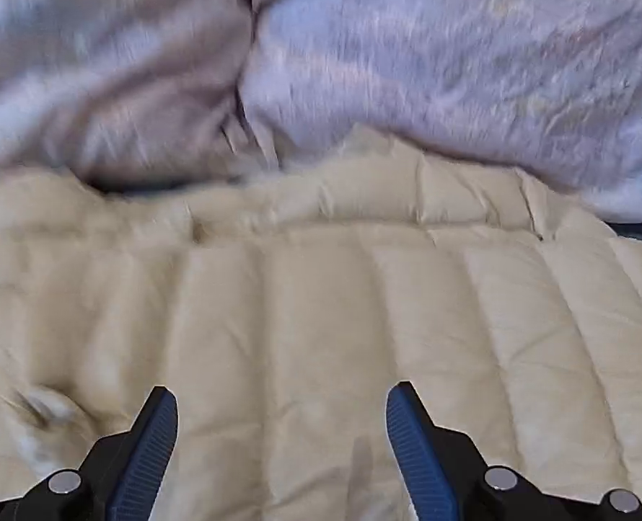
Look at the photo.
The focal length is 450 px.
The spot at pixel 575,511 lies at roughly 7 centimeters from the camera.
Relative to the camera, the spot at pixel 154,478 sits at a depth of 9 centimeters.
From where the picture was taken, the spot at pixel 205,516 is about 14 centimeters away.
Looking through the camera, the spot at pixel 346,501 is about 15 centimeters away.
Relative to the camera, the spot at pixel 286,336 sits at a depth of 19 centimeters.
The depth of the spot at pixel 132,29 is 24 centimeters.
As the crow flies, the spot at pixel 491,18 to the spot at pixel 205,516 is 28 centimeters.
